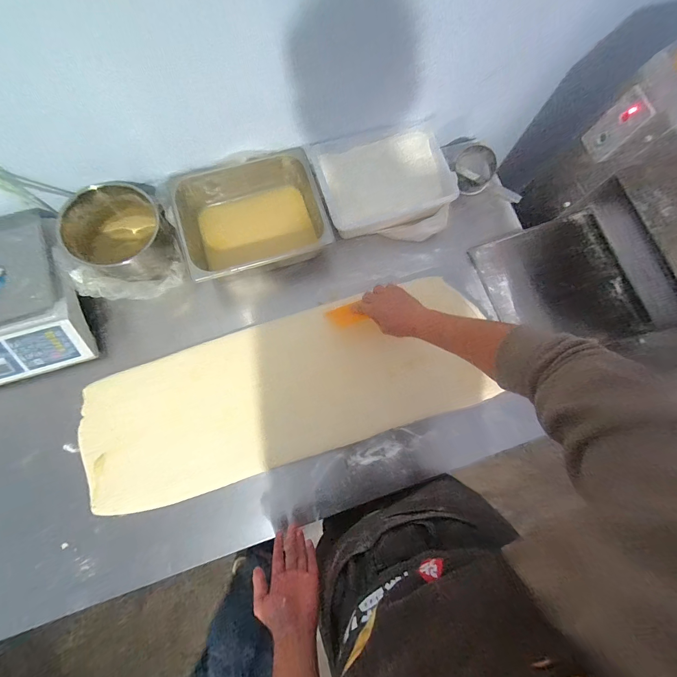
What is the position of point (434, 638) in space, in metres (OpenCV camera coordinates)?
(0.077, 0.241, 0.251)

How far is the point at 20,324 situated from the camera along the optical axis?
0.640 meters

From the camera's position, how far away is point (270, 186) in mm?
791

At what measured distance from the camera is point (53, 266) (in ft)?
2.159

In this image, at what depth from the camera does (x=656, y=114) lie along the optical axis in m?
0.585

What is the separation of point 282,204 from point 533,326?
0.910m

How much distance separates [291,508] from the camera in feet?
2.300

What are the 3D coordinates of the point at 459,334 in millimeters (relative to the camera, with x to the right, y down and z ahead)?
(192, -6, 496)

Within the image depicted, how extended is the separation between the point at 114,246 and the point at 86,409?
376 mm

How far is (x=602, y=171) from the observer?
0.721m

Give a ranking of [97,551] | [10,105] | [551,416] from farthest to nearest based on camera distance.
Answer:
[97,551]
[10,105]
[551,416]

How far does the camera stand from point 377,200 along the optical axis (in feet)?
2.630

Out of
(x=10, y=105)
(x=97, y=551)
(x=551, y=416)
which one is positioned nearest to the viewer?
(x=551, y=416)

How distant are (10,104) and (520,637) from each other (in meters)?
1.030

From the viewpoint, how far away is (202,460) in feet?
2.334

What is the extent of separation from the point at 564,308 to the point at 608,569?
38.15 inches

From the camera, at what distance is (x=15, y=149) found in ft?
1.993

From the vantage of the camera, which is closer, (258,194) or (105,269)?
(105,269)

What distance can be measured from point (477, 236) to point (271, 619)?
101.0 cm

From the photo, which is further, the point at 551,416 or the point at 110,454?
the point at 110,454

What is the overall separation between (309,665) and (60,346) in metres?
0.750

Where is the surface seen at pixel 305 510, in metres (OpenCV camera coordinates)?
(-0.073, 0.385, 0.699)
